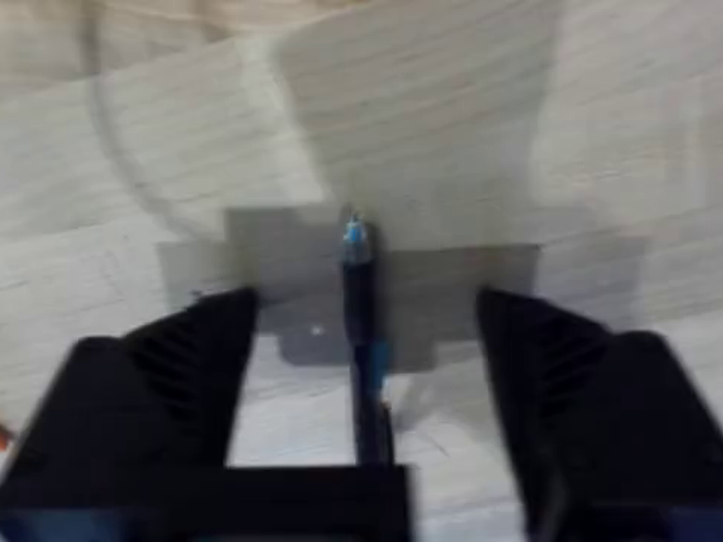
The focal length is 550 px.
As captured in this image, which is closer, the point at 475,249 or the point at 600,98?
the point at 600,98

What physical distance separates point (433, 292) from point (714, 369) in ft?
0.40

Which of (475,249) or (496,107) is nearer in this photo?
(496,107)

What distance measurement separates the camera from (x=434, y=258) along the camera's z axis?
196 mm

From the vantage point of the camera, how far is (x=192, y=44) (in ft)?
0.53

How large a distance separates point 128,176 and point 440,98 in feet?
0.34

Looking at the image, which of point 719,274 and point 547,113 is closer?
point 547,113

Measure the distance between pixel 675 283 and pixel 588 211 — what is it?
4.7cm

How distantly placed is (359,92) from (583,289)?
0.11 meters

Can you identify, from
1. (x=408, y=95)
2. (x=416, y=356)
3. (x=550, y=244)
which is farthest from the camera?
(x=416, y=356)

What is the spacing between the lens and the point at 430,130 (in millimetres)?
174

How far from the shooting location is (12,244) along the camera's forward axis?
193mm

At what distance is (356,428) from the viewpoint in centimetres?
22.0

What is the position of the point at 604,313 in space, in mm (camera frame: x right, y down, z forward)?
(92, 16, 208)

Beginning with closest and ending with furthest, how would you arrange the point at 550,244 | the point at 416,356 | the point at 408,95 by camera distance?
the point at 408,95 → the point at 550,244 → the point at 416,356

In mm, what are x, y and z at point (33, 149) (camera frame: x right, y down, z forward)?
(-106, -39, 177)

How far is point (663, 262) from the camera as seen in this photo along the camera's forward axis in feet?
0.65

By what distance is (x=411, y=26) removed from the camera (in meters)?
0.16

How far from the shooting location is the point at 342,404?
22.9cm

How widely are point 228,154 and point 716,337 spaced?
7.69 inches

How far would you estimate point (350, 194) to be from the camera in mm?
185

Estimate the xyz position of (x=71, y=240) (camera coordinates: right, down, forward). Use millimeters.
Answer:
(-101, -11, 192)

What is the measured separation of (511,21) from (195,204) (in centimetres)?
11.5
